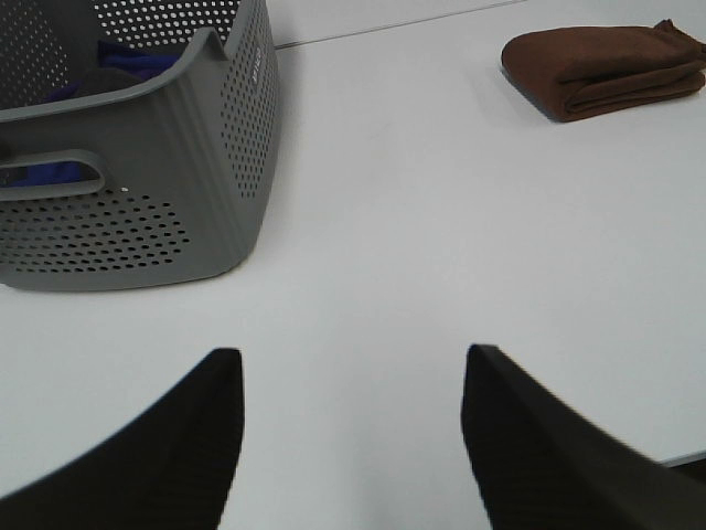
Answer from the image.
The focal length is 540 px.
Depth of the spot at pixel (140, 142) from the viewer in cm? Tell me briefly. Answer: About 33.7 cm.
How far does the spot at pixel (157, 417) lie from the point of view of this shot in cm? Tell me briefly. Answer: Approximately 8.6 cm.
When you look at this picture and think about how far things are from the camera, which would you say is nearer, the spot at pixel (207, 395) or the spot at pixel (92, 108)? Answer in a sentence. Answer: The spot at pixel (207, 395) is the nearer one.
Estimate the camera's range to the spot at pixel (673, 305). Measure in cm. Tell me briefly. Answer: About 40.7 cm from the camera.
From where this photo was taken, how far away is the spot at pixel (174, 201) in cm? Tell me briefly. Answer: Roughly 38.2 cm from the viewpoint.
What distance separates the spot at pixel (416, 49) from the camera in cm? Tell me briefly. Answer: 66.4 cm.
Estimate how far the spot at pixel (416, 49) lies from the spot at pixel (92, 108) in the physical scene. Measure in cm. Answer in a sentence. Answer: My estimate is 44.9 cm.
